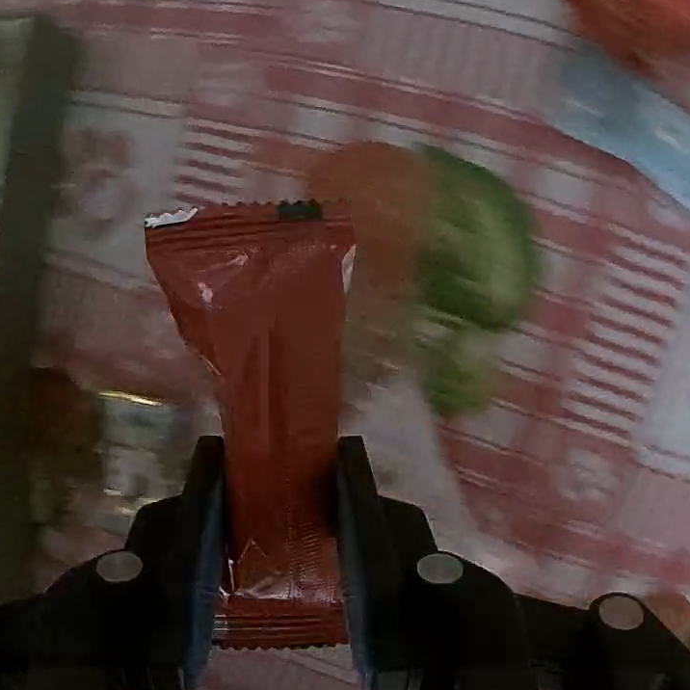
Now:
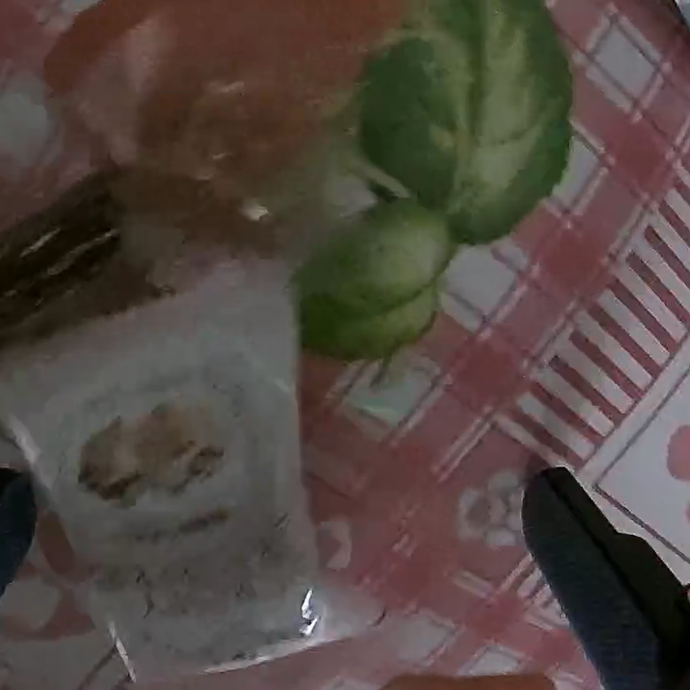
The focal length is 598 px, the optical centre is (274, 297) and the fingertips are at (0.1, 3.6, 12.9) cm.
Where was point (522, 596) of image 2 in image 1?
[625, 531]
